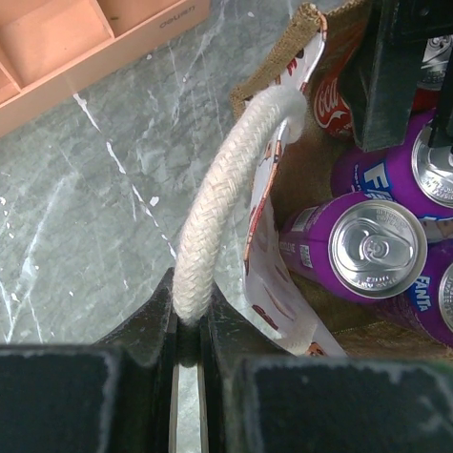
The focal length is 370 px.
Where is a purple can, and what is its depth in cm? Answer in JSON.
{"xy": [358, 243], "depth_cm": 20.3}
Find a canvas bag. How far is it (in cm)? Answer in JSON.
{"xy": [292, 176], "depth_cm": 31.4}
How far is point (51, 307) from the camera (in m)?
0.316
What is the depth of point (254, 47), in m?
0.315
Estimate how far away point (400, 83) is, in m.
0.164
